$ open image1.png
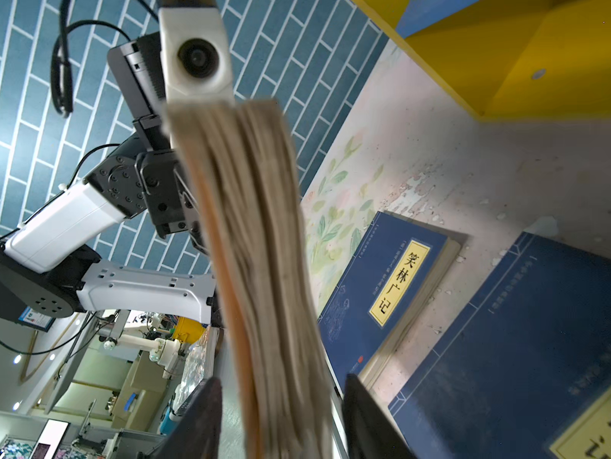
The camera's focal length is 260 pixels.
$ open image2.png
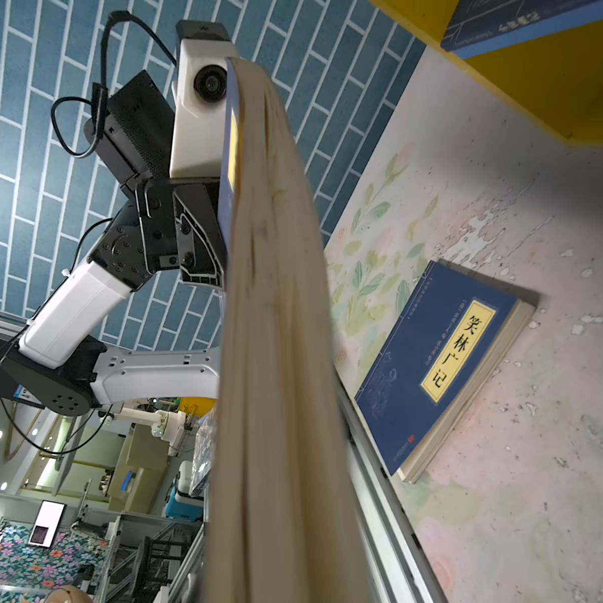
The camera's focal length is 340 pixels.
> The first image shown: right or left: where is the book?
right
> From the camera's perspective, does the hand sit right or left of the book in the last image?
left
